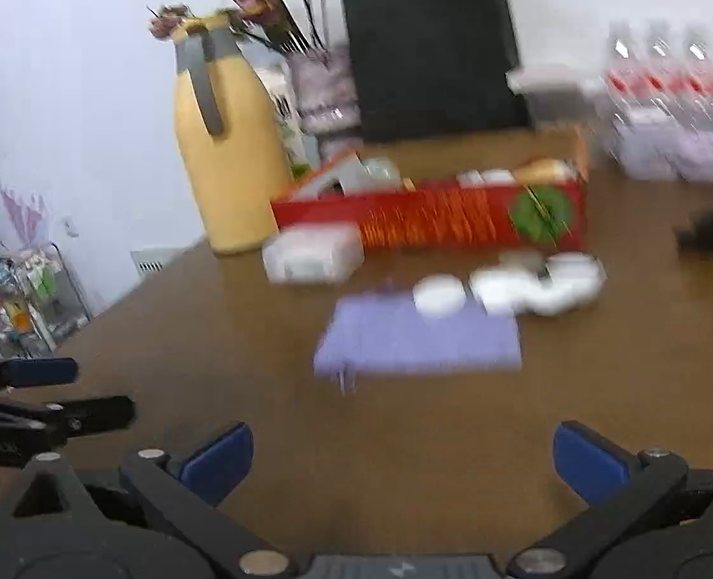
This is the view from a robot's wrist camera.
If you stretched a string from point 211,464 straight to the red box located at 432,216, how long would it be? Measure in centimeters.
38.4

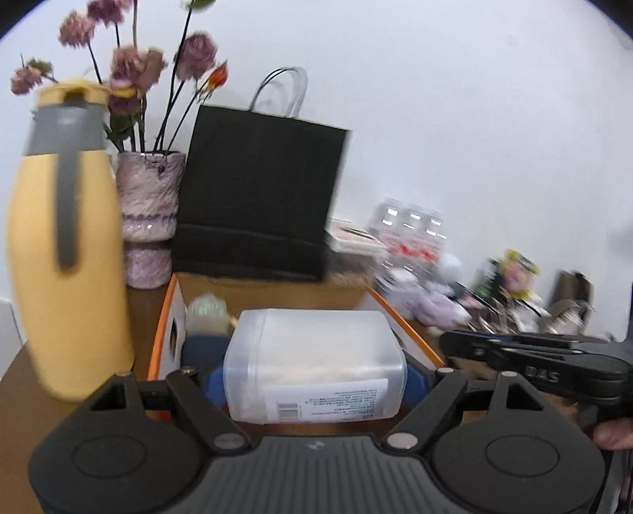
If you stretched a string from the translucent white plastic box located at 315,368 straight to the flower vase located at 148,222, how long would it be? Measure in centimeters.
41.4

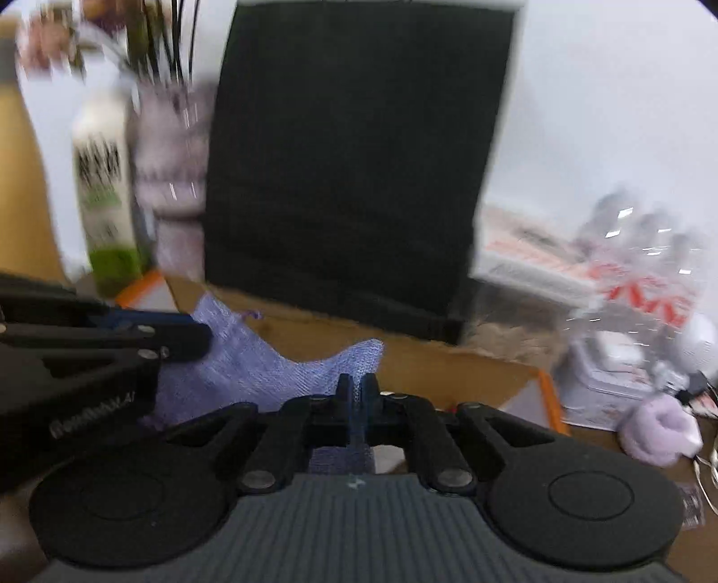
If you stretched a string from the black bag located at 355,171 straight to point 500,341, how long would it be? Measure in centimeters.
17.6

